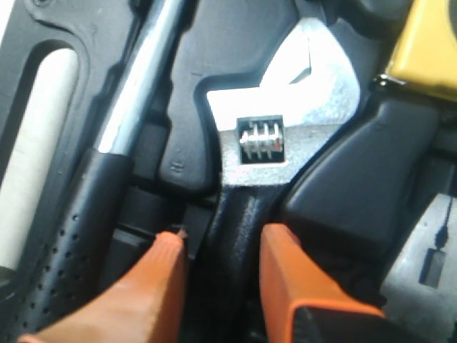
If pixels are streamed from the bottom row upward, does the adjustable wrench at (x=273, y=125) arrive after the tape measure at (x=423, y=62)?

no

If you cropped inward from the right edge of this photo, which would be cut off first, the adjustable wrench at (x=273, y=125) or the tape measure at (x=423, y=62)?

the tape measure

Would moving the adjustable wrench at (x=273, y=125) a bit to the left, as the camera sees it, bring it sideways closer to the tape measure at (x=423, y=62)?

no

